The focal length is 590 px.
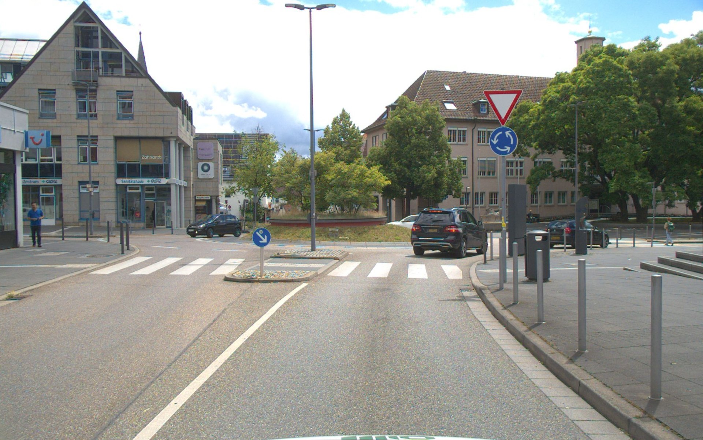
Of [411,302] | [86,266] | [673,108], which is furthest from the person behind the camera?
[673,108]

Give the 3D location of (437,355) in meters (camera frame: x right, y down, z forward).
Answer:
(0.91, 1.49, 6.65)

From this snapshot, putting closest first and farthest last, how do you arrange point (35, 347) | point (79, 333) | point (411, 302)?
point (35, 347)
point (79, 333)
point (411, 302)

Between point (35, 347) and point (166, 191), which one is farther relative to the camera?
point (166, 191)

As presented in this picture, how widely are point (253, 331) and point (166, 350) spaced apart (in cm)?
132

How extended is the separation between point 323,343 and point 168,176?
43.5 metres

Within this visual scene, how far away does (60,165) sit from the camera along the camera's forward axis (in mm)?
46340

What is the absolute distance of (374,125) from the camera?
76.0 m

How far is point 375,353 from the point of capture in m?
6.66

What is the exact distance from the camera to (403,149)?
60222mm

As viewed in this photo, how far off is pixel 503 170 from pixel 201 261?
184 ft

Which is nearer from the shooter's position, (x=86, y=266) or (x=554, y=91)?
(x=86, y=266)

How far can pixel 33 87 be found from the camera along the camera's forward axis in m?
45.1

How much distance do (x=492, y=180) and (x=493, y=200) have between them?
228 centimetres

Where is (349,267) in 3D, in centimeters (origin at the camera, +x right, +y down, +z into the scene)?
(-23, 138, 1674)

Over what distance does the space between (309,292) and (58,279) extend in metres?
6.18

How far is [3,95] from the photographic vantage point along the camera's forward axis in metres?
44.8

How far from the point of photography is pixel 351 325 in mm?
8289

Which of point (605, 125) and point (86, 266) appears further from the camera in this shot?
point (605, 125)

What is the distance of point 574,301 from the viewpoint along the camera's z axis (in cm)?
937

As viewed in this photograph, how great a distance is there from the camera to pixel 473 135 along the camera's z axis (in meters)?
68.3

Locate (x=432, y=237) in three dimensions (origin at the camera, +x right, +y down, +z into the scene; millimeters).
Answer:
(2721, 713, 21340)

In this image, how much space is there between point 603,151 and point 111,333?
195 feet
